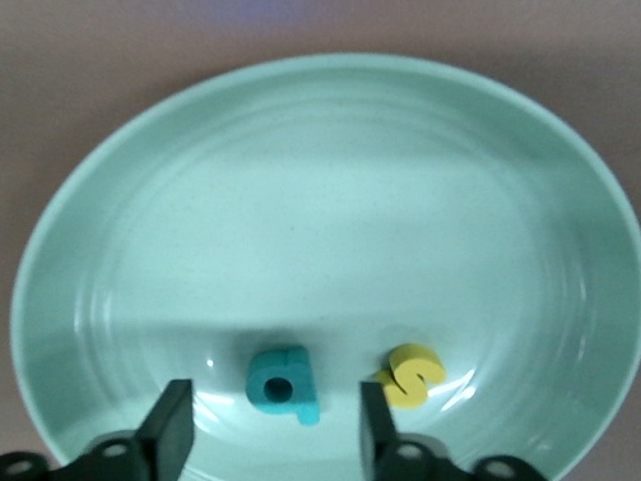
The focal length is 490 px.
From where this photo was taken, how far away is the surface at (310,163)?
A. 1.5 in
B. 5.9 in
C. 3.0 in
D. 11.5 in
B.
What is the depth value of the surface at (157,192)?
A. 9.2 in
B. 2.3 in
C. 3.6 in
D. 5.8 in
D.
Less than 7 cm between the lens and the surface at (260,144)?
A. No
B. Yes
A.
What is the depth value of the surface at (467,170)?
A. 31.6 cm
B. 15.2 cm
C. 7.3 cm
B.
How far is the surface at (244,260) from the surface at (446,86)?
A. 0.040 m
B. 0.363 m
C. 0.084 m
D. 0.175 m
C.
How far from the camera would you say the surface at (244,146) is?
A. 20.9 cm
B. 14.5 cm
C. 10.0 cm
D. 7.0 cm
B.
